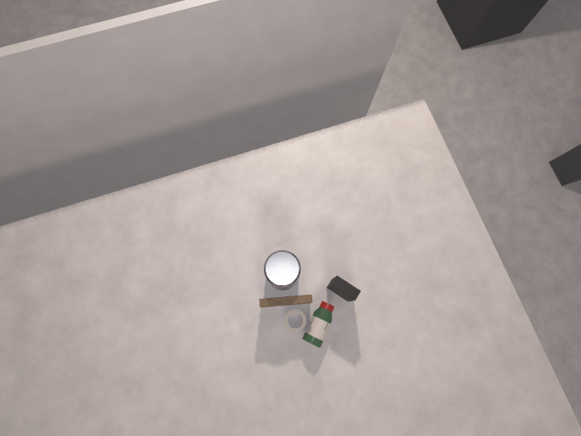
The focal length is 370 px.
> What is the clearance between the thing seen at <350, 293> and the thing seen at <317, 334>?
0.028 m.
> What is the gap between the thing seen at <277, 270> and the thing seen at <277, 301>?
0.017 m.
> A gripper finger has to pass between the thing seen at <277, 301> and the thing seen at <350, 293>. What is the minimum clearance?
0.043 m.
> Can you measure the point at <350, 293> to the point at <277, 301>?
0.147 m.
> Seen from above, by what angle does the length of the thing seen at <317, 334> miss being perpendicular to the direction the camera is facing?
65°.
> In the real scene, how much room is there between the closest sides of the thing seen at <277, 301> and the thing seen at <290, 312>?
0.010 m.
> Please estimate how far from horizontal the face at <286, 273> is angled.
0°.
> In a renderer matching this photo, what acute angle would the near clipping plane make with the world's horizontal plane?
14°.
